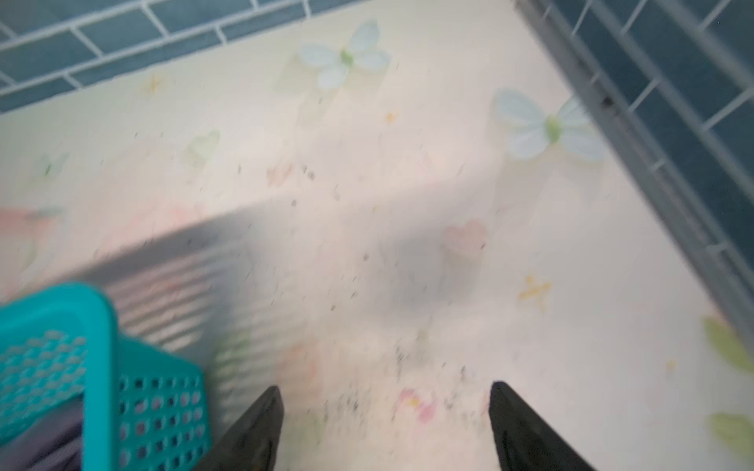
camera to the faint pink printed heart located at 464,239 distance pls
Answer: roughly 9.4 inches
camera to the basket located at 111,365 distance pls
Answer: roughly 4.8 inches
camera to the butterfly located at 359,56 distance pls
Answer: roughly 13.1 inches
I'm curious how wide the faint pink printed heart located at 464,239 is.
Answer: roughly 1.4 inches
